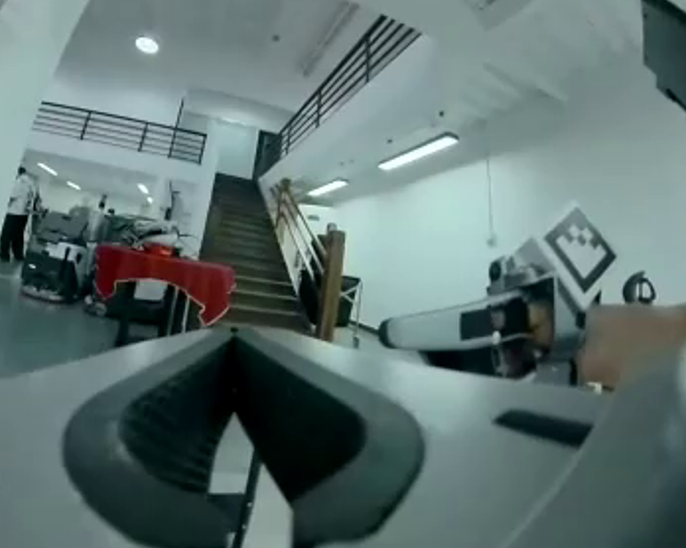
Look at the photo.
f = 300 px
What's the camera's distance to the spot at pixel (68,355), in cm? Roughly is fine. ~143 cm
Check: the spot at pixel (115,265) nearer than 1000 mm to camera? No
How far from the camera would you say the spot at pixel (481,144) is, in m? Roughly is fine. ~3.15 m
